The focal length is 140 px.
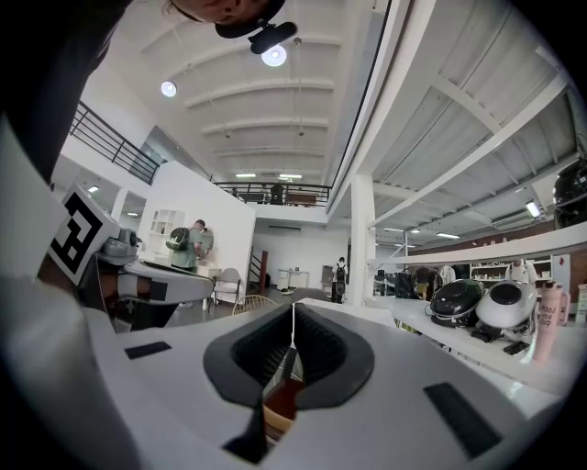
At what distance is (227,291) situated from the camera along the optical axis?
2209 millimetres

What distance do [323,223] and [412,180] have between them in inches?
103.05

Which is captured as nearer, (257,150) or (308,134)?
(308,134)

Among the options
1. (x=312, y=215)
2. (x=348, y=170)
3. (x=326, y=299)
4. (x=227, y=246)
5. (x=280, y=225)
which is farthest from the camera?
(x=280, y=225)

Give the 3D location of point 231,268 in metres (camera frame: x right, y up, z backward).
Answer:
(-1.277, -0.669, -2.570)

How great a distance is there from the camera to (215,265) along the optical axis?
8.404 feet

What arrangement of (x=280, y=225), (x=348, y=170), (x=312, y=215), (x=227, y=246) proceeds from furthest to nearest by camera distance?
1. (x=280, y=225)
2. (x=312, y=215)
3. (x=227, y=246)
4. (x=348, y=170)

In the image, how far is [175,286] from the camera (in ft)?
0.284

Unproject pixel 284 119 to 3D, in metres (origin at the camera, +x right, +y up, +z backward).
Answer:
(-0.361, 3.929, -3.874)

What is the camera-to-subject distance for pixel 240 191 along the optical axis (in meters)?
4.661

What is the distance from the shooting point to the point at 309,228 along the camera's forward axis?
503.6cm

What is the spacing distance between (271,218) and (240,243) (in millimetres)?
1693

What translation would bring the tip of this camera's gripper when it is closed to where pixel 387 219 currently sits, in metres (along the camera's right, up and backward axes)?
(0.902, 0.202, -1.082)

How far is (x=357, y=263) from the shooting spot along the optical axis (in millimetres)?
1503

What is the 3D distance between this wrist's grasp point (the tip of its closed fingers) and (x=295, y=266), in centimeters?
486.0

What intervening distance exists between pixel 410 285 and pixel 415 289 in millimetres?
75

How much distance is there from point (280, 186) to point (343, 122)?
107.94 inches

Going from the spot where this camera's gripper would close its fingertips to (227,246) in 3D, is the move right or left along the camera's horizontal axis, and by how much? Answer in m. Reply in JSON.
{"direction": "left", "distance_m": 1.372}

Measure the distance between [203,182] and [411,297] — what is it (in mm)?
4280

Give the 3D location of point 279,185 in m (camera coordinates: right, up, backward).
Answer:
(-0.550, 1.683, -4.527)

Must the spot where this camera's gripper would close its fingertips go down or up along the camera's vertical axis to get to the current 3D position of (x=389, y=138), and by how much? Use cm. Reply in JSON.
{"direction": "up", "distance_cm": 102.8}

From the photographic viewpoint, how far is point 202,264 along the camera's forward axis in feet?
8.278

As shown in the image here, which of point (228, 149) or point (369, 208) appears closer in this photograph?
point (369, 208)

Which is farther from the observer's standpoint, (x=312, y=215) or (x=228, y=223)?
(x=312, y=215)

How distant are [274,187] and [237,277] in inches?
127.15

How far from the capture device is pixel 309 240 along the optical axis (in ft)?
16.345

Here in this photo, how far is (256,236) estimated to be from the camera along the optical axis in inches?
195.12
